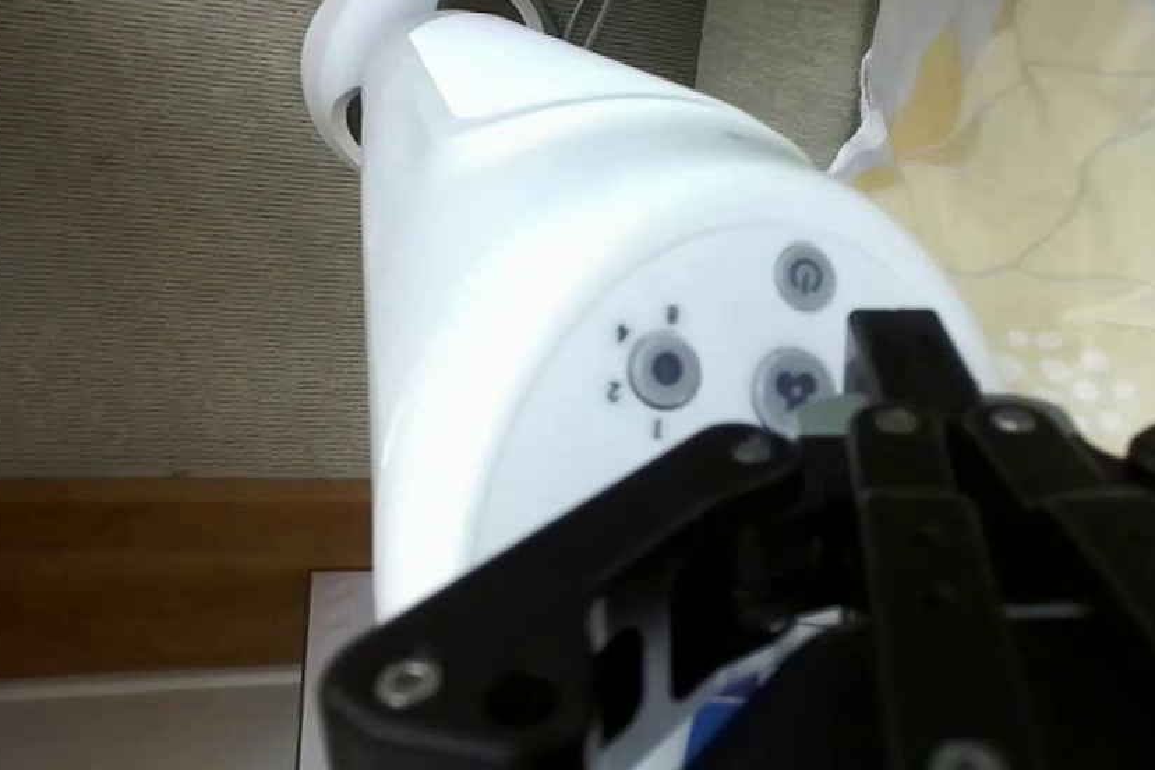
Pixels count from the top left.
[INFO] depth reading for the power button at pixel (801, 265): 18 centimetres
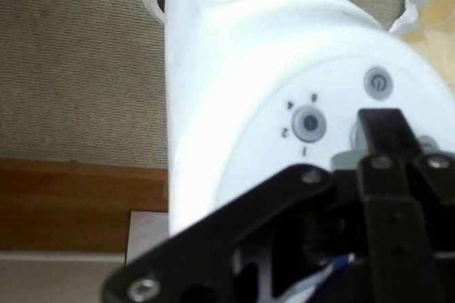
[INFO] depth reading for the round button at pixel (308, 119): 17 centimetres
